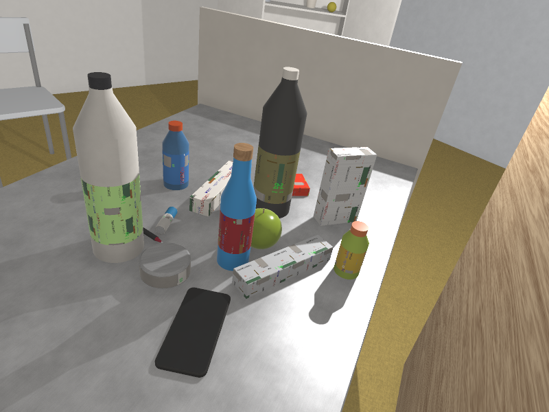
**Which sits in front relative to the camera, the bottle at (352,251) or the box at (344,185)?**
Looking at the bottle at (352,251) and the box at (344,185), the camera sits closer to the bottle.

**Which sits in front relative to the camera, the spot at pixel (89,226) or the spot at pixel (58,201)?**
Looking at the spot at pixel (89,226) and the spot at pixel (58,201), the camera sits closer to the spot at pixel (89,226).

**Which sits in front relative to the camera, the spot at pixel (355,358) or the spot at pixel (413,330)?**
Looking at the spot at pixel (355,358) and the spot at pixel (413,330), the camera sits closer to the spot at pixel (355,358).

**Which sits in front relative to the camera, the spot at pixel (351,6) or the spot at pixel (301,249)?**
Looking at the spot at pixel (351,6) and the spot at pixel (301,249), the camera sits closer to the spot at pixel (301,249).

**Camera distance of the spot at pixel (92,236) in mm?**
Measured from the camera, the spot at pixel (92,236) is 650 mm away.

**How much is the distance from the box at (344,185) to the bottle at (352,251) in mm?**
Between the box at (344,185) and the bottle at (352,251), the distance is 175 mm.

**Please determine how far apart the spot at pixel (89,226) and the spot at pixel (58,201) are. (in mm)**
Measured in 3D, the distance from the spot at pixel (89,226) to the spot at pixel (58,201) is 208 mm.

